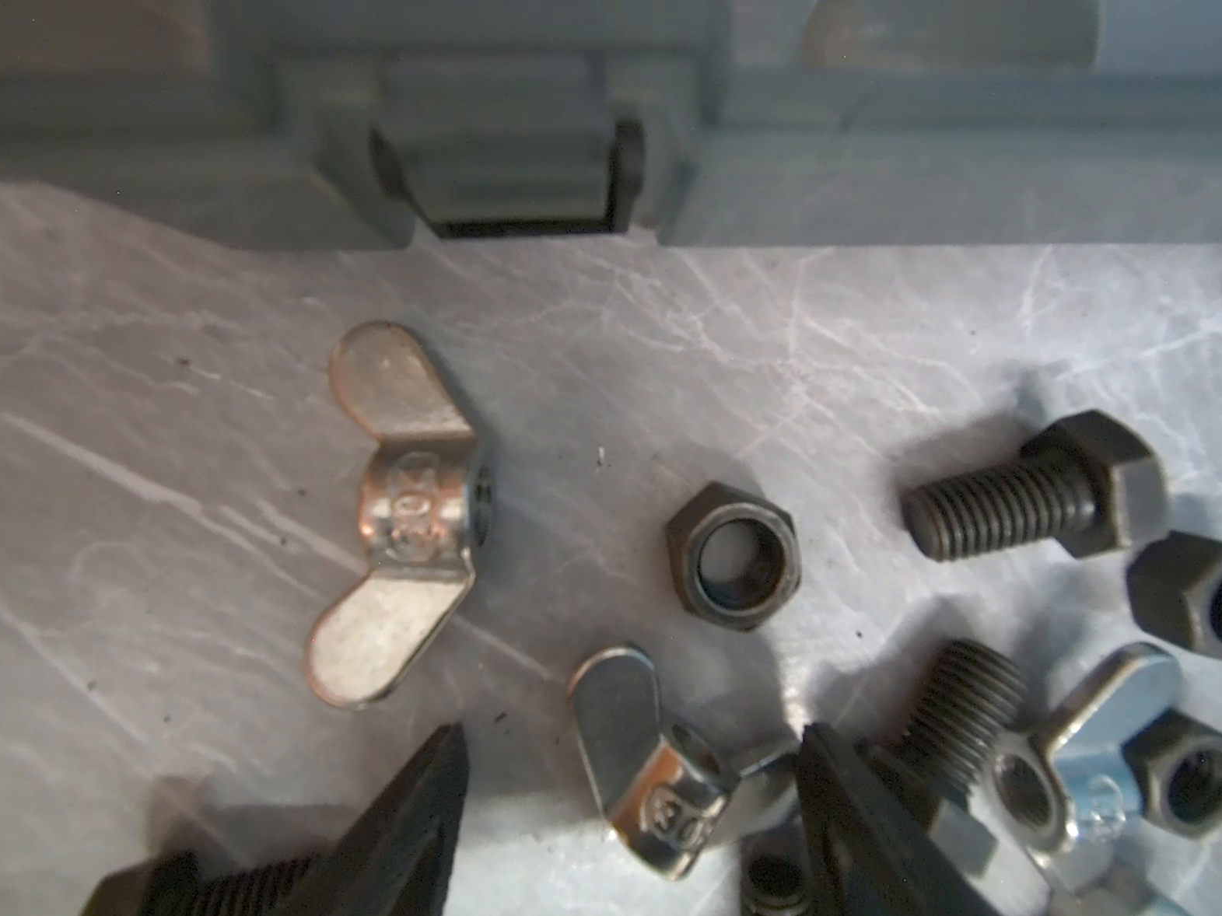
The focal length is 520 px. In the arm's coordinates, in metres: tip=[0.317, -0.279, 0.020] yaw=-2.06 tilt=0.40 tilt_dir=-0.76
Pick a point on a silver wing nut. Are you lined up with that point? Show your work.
Silver wing nut: pixel (657, 776)
Spot straight below the gripper: (628, 759)
Gap right in the image: about 0.004 m
Gap up in the image: about 0.000 m
Image right, in the arm's axes = (cos(yaw), sin(yaw)) = (cos(-2.06), sin(-2.06)) = (-0.470, -0.883)
Image up, in the arm's axes = (-sin(yaw), cos(yaw)) = (0.883, -0.470)
Move = gap right * image right + gap up * image up = 0.004 * (-0.470, -0.883) + 0.000 * (0.883, -0.470) = (-0.002, -0.004) m
New position = tip + move = (0.317, -0.279) + (-0.002, -0.004) = (0.315, -0.283) m
Distance to move = sqrt((-0.002)^2 + (-0.004)^2) = 0.004 m
Lined up (within 0.02 m)? 0.004 < 0.02, so yes
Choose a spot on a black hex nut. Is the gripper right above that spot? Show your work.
Black hex nut: pixel (735, 557)
Spot straight below the gripper: (628, 759)
Gap right in the image: about 0.021 m
Gap up in the image: about 0.034 m
Image right, in the arm's axes = (cos(yaw), sin(yaw)) = (cos(-2.06), sin(-2.06)) = (-0.470, -0.883)
Image up, in the arm's axes = (-sin(yaw), cos(yaw)) = (0.883, -0.470)
Move = gap right * image right + gap up * image up = 0.021 * (-0.470, -0.883) + 0.034 * (0.883, -0.470) = (0.020, -0.035) m
New position = tip + move = (0.317, -0.279) + (0.020, -0.035) = (0.337, -0.314) m
Distance to move = sqrt(0.020^2 + (-0.035)^2) = 0.040 m
Lined up (within 0.02 m)? 0.040 >= 0.02, so no
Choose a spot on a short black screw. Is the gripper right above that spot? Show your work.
Short black screw: pixel (1038, 496)
Spot straight below the gripper: (628, 759)
Gap right in the image: about 0.068 m
Gap up in the image: about 0.045 m
Image right, in the arm's axes = (cos(yaw), sin(yaw)) = (cos(-2.06), sin(-2.06)) = (-0.470, -0.883)
Image up, in the arm's axes = (-sin(yaw), cos(yaw)) = (0.883, -0.470)
Move = gap right * image right + gap up * image up = 0.068 * (-0.470, -0.883) + 0.045 * (0.883, -0.470) = (0.008, -0.081) m
New position = tip + move = (0.317, -0.279) + (0.008, -0.081) = (0.325, -0.360) m
Distance to move = sqrt(0.008^2 + (-0.081)^2) = 0.081 m
Lined up (within 0.02 m)? 0.081 >= 0.02, so no
